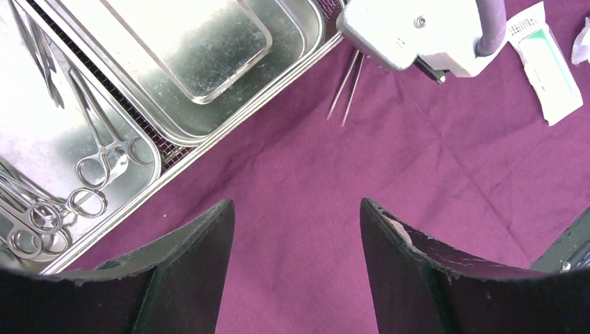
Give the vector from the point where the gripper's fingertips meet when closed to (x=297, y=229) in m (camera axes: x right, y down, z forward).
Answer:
(0.000, 0.042, 0.145)

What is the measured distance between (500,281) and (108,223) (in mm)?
230

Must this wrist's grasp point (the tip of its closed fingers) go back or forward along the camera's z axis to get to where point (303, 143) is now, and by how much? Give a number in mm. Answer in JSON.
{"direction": "forward", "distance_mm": 141}

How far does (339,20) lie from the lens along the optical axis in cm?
14.3

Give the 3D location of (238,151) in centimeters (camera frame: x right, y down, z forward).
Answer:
(-5.7, -1.5, 28.1)

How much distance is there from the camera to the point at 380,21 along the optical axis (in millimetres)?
133

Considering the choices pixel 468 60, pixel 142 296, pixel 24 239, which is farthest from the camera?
pixel 24 239

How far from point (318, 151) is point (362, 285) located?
14.6 cm

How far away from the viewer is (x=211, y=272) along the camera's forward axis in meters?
0.11

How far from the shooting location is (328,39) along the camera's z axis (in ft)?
0.75

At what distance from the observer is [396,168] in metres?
0.31

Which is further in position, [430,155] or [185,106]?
[430,155]

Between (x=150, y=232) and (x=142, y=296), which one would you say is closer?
(x=142, y=296)

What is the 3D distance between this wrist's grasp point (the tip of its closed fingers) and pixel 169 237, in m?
0.07

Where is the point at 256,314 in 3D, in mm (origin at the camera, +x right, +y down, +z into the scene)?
(-42, 143, 292)

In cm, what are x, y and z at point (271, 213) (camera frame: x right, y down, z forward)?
(-2.7, 4.4, 28.9)

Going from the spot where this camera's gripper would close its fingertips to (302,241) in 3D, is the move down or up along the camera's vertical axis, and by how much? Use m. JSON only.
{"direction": "down", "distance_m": 0.053}

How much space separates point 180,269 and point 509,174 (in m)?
0.37

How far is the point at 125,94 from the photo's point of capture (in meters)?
0.22

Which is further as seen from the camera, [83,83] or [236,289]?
[236,289]

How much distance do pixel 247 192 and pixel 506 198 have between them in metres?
0.29

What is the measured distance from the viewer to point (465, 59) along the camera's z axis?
12.1 cm

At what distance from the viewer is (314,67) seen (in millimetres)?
289

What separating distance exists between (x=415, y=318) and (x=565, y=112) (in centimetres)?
39.0

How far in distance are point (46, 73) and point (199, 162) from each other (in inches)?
5.47

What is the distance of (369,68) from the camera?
0.30 meters

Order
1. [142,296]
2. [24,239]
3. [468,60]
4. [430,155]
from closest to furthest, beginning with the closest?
[142,296] → [468,60] → [24,239] → [430,155]
